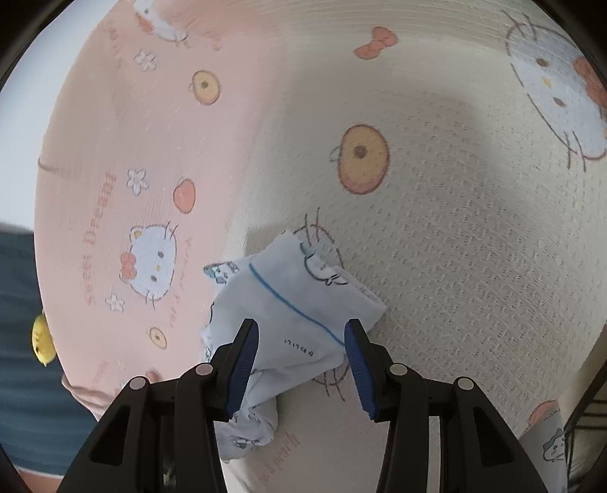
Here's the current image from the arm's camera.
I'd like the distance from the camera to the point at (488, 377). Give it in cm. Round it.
12 centimetres
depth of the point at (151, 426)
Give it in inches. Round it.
2 inches
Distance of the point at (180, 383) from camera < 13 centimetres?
yes
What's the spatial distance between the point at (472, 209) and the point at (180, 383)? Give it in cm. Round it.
19 centimetres
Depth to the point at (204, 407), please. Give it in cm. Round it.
5 centimetres
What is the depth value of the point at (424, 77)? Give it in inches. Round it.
5 inches
